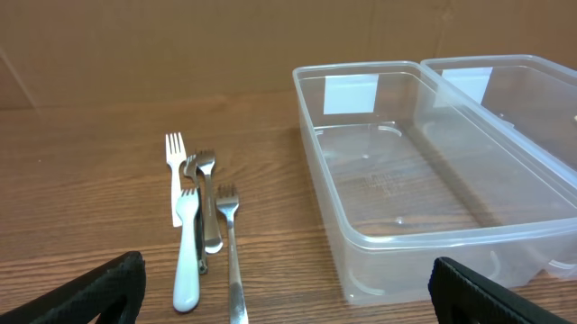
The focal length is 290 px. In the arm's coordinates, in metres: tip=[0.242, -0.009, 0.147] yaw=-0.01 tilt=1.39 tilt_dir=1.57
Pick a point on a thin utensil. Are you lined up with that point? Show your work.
Thin utensil: at (187, 284)
Where the gripper would land if lowered vertically: below the image
Gap right in the image: about -0.091 m
Gap up in the image: about 0.084 m
Image right, in the arm's axes = (cos(yaw), sin(yaw)) = (cos(-0.01), sin(-0.01)) = (1.000, -0.010)
Image up, in the arm's axes = (-sin(yaw), cos(yaw)) = (0.010, 1.000)
Move = gap right * image right + gap up * image up = -0.091 * (1.000, -0.010) + 0.084 * (0.010, 1.000) = (-0.090, 0.085) m
Goal = tip + move = (0.242, -0.009) + (-0.090, 0.085) = (0.152, 0.076) m
Distance to move = sqrt((-0.090)^2 + 0.085^2) = 0.124 m
Lined up (within 0.02 m)? 0.124 >= 0.02, so no
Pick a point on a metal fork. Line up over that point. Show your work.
Metal fork: at (227, 196)
Where the gripper would land if lowered vertically: below the image
Gap right in the image: about -0.074 m
Gap up in the image: about 0.196 m
Image right, in the arm's axes = (cos(yaw), sin(yaw)) = (cos(-0.01), sin(-0.01)) = (1.000, -0.010)
Image up, in the arm's axes = (-sin(yaw), cos(yaw)) = (0.010, 1.000)
Move = gap right * image right + gap up * image up = -0.074 * (1.000, -0.010) + 0.196 * (0.010, 1.000) = (-0.072, 0.197) m
Goal = tip + move = (0.242, -0.009) + (-0.072, 0.197) = (0.170, 0.188) m
Distance to move = sqrt((-0.072)^2 + 0.197^2) = 0.210 m
Lined up before the move (within 0.02 m)? 0.210 >= 0.02, so no
